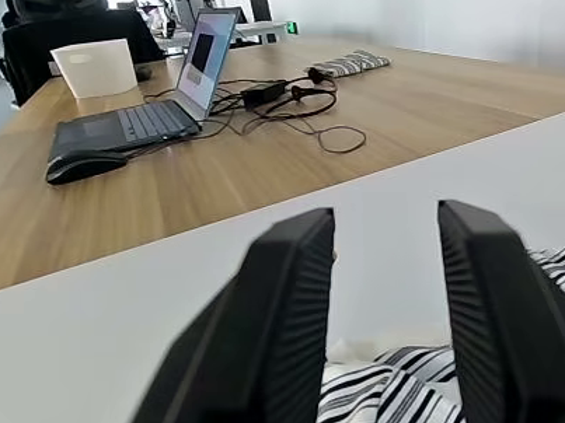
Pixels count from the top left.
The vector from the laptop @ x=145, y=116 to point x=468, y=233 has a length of 37.6 in.
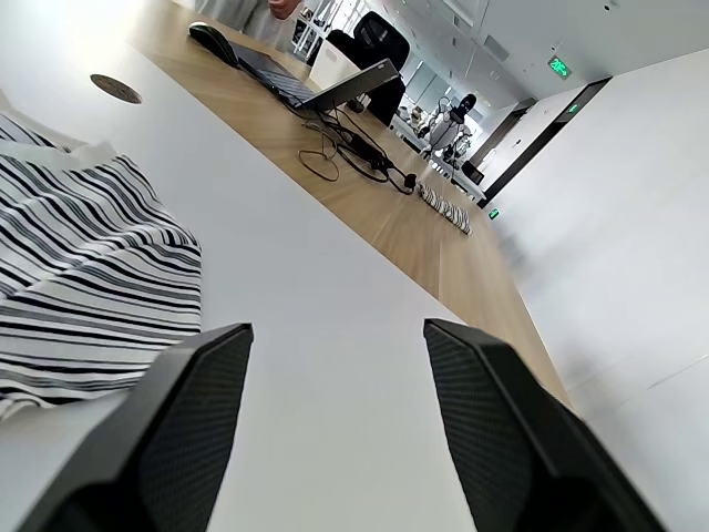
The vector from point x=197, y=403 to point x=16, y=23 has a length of 20.4 in.
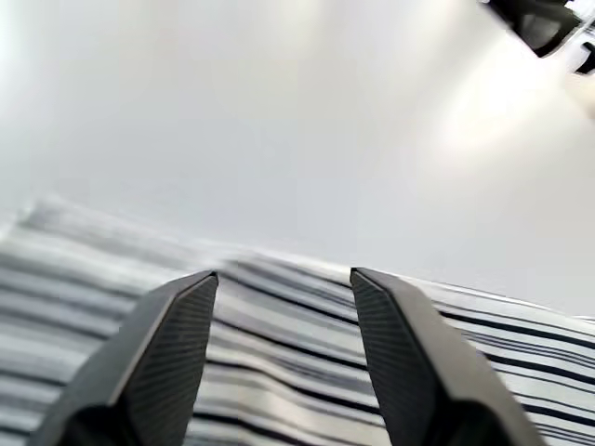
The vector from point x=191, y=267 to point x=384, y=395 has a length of 4.1 in.
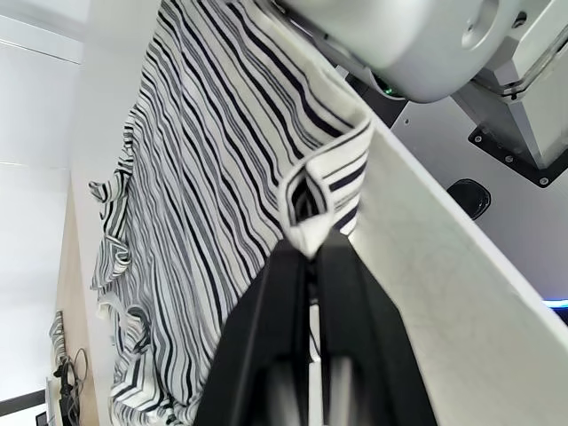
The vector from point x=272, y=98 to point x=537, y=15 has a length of 6.7 in.
